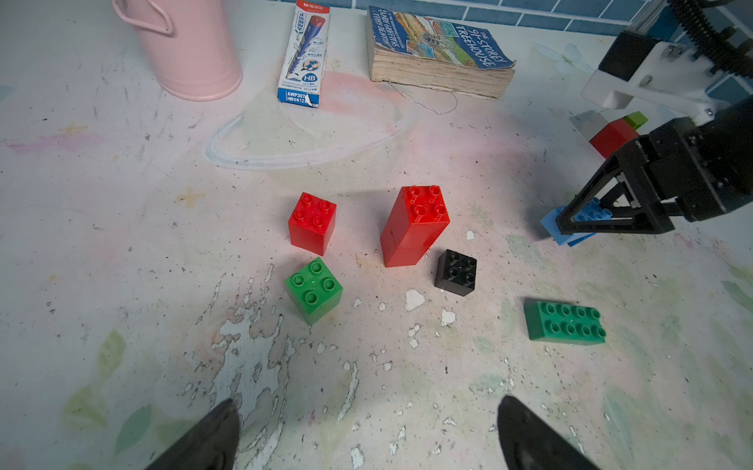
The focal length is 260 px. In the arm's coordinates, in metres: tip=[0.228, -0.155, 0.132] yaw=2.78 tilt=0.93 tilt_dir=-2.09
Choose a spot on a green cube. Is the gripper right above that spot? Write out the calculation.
Green cube: at (312, 286)
Going straight down, the gripper lands at: (335, 394)
Gap right in the image ≈ -0.025 m
Gap up in the image ≈ 0.068 m
Image right, in the arm's axes = (cos(yaw), sin(yaw)) = (cos(2.78), sin(2.78)) = (-0.935, 0.354)
Image up, in the arm's axes = (-sin(yaw), cos(yaw)) = (-0.354, -0.935)
Move = gap right · image right + gap up · image up = -0.025 · (-0.935, 0.354) + 0.068 · (-0.354, -0.935) = (-0.001, -0.072) m
New position = tip + move = (0.228, -0.155) + (-0.001, -0.072) = (0.227, -0.227) m
Distance to move = √((-0.001)² + (-0.072)²) = 0.072 m
Lined up (within 0.02 m)? 0.072 ≥ 0.02, so no
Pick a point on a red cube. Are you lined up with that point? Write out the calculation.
Red cube: at (312, 217)
Going straight down, the gripper lands at: (335, 394)
Gap right in the image ≈ -0.030 m
Gap up in the image ≈ 0.124 m
Image right, in the arm's axes = (cos(yaw), sin(yaw)) = (cos(2.78), sin(2.78)) = (-0.935, 0.354)
Image up, in the arm's axes = (-sin(yaw), cos(yaw)) = (-0.354, -0.935)
Move = gap right · image right + gap up · image up = -0.030 · (-0.935, 0.354) + 0.124 · (-0.354, -0.935) = (-0.016, -0.127) m
New position = tip + move = (0.228, -0.155) + (-0.016, -0.127) = (0.212, -0.282) m
Distance to move = √((-0.016)² + (-0.127)²) = 0.128 m
Lined up (within 0.02 m)? 0.128 ≥ 0.02, so no
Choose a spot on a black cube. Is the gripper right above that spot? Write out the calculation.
Black cube: at (456, 268)
Going straight down, the gripper lands at: (335, 394)
Gap right in the image ≈ 0.104 m
Gap up in the image ≈ 0.096 m
Image right, in the arm's axes = (cos(yaw), sin(yaw)) = (cos(2.78), sin(2.78)) = (-0.935, 0.354)
Image up, in the arm's axes = (-sin(yaw), cos(yaw)) = (-0.354, -0.935)
Move = gap right · image right + gap up · image up = 0.104 · (-0.935, 0.354) + 0.096 · (-0.354, -0.935) = (-0.131, -0.053) m
New position = tip + move = (0.228, -0.155) + (-0.131, -0.053) = (0.097, -0.208) m
Distance to move = √((-0.131)² + (-0.053)²) = 0.141 m
Lined up (within 0.02 m)? 0.141 ≥ 0.02, so no
